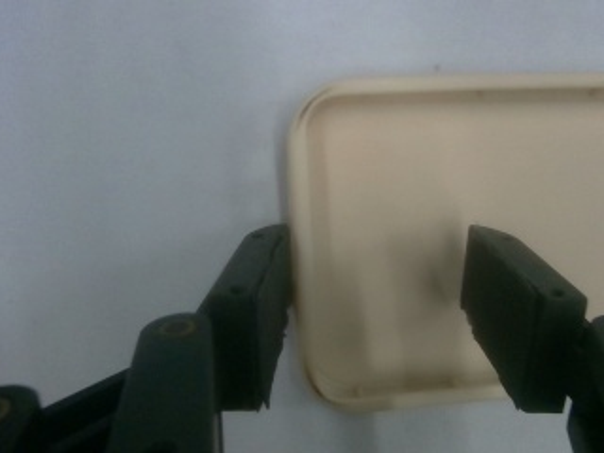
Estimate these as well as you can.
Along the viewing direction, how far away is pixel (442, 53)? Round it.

4 inches.

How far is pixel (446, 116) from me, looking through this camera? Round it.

4 inches.

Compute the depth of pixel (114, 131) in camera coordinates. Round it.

4 inches.

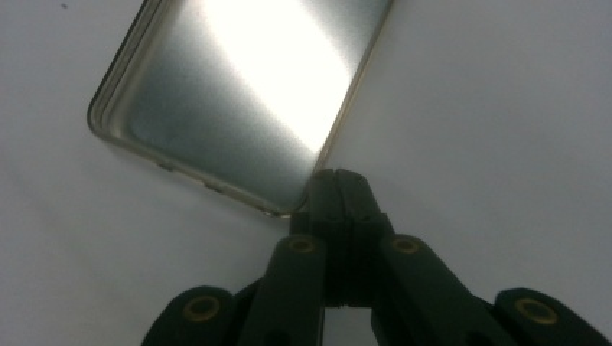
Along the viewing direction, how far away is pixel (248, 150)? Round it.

4 inches.

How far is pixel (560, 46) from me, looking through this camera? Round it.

5 inches.

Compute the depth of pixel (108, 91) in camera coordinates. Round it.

4 inches.

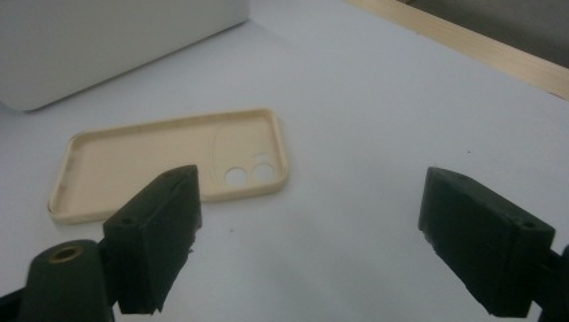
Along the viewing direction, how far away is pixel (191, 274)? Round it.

7 inches.

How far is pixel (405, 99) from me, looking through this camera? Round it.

10 inches.

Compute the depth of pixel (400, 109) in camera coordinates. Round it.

10 inches.

